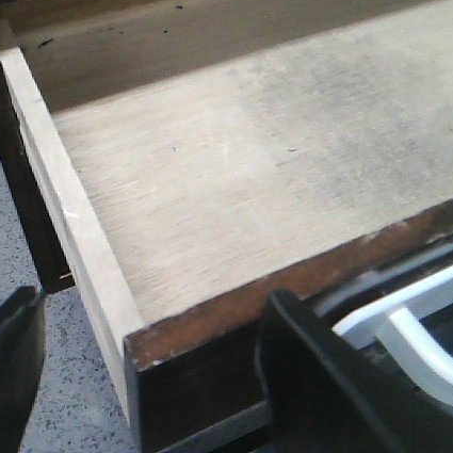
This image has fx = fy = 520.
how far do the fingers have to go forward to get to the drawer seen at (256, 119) The axial distance from the jaws to the drawer seen at (256, 119) is 0.171 m.
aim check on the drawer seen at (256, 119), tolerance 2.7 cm No
